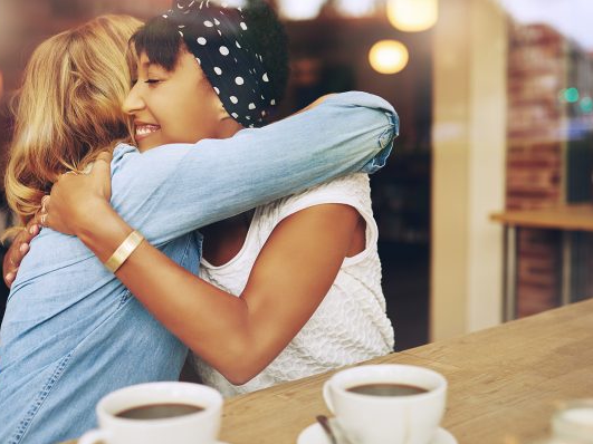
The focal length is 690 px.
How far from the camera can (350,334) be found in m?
1.23

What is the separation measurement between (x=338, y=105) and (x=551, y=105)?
2887mm

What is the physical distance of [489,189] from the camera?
12.2ft

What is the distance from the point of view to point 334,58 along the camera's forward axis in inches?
167

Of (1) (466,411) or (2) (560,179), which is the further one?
(2) (560,179)

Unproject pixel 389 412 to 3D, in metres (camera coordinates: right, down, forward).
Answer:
(0.08, 0.17, 0.62)

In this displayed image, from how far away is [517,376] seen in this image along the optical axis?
3.34 feet

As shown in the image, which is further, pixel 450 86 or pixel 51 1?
pixel 51 1

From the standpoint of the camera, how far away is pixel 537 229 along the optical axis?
3622 millimetres

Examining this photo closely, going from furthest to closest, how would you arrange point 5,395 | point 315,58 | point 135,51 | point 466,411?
point 315,58, point 135,51, point 5,395, point 466,411

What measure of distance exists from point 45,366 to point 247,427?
1.36ft

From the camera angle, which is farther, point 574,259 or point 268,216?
point 574,259

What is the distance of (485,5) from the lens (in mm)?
3683

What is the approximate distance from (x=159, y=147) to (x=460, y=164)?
9.32 ft

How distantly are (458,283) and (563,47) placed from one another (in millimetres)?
1369

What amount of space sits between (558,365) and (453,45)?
2.92 metres

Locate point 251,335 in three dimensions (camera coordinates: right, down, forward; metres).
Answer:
(-0.06, 0.16, 0.97)

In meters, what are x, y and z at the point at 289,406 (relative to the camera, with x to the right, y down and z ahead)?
(-0.01, 0.24, 0.89)

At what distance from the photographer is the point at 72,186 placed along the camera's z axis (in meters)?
1.07

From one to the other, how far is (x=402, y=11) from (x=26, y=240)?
9.91ft

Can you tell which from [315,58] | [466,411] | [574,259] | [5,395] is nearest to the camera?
[466,411]

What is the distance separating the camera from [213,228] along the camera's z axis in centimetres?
126

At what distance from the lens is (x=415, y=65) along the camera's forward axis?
394 cm
